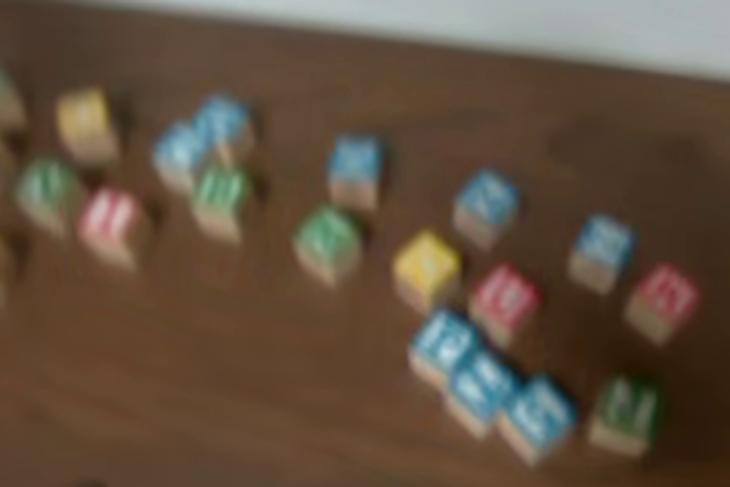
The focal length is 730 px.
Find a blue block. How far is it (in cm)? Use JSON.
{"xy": [490, 193], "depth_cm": 47.0}
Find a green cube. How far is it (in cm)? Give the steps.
Location: (628, 403)
Endpoints: (616, 452), (638, 380)
Size in pixels = √((638 − 616)² + (452 − 380)²) = 75 px
Actual size ≈ 4.4 cm
Depth = focal length × actual size ÷ size in pixels = 730 × 4.4 ÷ 75 = 42.8 cm
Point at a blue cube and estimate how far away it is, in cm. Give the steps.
Location: (539, 414)
Endpoints: (511, 445), (562, 394)
Size in pixels = √((562 − 511)² + (445 − 394)²) = 72 px
Actual size ≈ 3.9 cm
Depth = focal length × actual size ÷ size in pixels = 730 × 3.9 ÷ 72 = 39.5 cm
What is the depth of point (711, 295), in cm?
47.2
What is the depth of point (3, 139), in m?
0.52
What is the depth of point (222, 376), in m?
0.43
